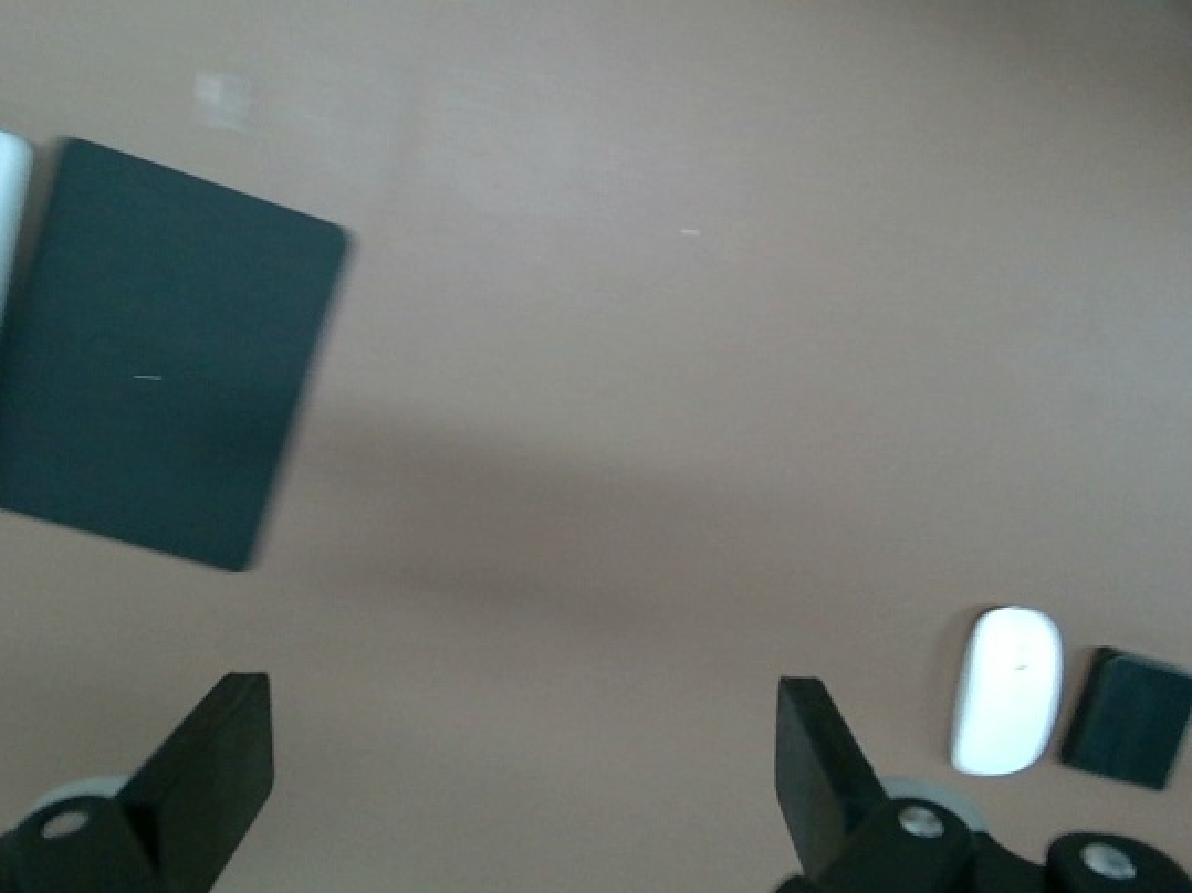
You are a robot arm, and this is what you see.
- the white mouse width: 6.4 cm.
